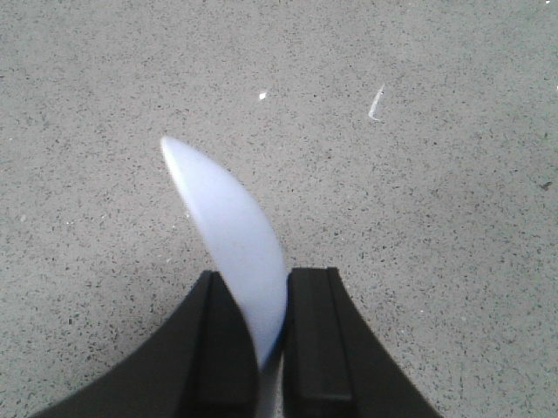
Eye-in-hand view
Q1. Please give distance of the surface at (x=145, y=26) from the surface at (x=125, y=366). Give it in centimeters. A rough figure will do.
A1. 42

Q2. At what distance from the camera does the surface at (x=499, y=324) appear? Give it in centimeters. A rough figure will do.
A2. 32

Q3. Which is nearest the camera out of the surface at (x=525, y=98) and the surface at (x=125, y=366)?
A3. surface at (x=125, y=366)

Q4. The surface at (x=231, y=285) is less than 20 centimeters from camera, true? Reply YES or NO.
A4. YES

Q5. Check if the surface at (x=410, y=273) is closer to camera than the surface at (x=145, y=26). Reply YES or NO.
A5. YES

Q6. What is the depth value of the surface at (x=97, y=265)? Give it in centimeters. A rough figure will do.
A6. 32

Q7. I'm wondering how far the surface at (x=499, y=324) is from the surface at (x=525, y=98). Give it in centimeters. A rough figure will do.
A7. 23

Q8. Measure how far the surface at (x=97, y=265) and the surface at (x=410, y=273) are from each other. Give it in centimeters. A rough figure will do.
A8. 24

